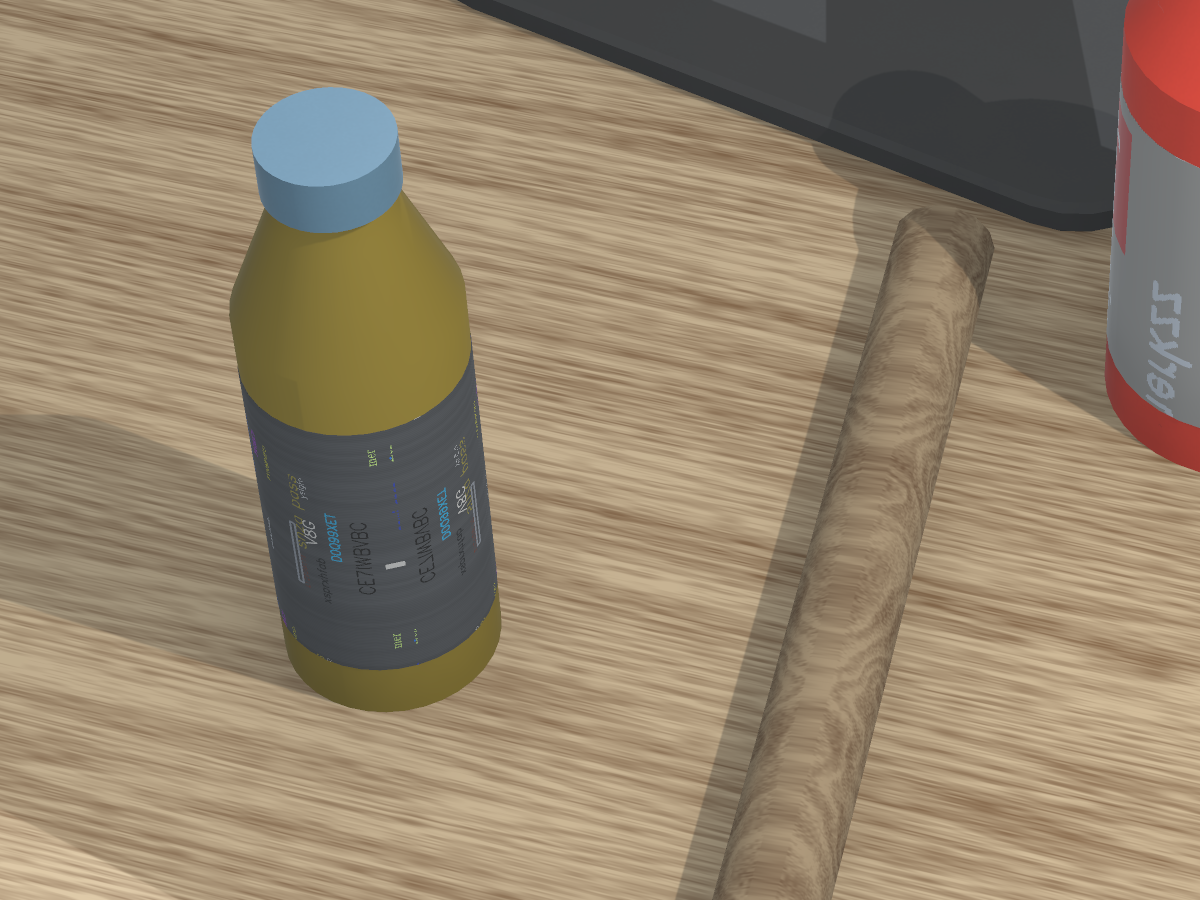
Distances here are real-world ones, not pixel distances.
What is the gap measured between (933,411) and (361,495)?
15.3 cm

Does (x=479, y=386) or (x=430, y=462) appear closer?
(x=430, y=462)

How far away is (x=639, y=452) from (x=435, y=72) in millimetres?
150

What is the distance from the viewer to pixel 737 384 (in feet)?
3.207

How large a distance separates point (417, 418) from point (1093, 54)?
0.270 meters

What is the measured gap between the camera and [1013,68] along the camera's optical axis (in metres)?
1.036

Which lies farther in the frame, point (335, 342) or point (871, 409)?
point (871, 409)

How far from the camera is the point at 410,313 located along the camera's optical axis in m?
0.833

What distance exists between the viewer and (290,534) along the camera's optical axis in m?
0.878

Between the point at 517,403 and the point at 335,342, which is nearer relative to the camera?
the point at 335,342

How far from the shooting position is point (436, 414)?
0.852m

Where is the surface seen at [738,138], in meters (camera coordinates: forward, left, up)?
(1.038, -0.036, 0.081)

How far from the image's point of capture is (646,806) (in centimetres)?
89.0

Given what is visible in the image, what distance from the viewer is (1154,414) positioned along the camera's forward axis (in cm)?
94.6

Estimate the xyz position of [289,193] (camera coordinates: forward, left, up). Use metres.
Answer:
(0.811, 0.063, 0.052)

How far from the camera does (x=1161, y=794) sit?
885mm

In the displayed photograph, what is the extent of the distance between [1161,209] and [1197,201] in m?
0.012
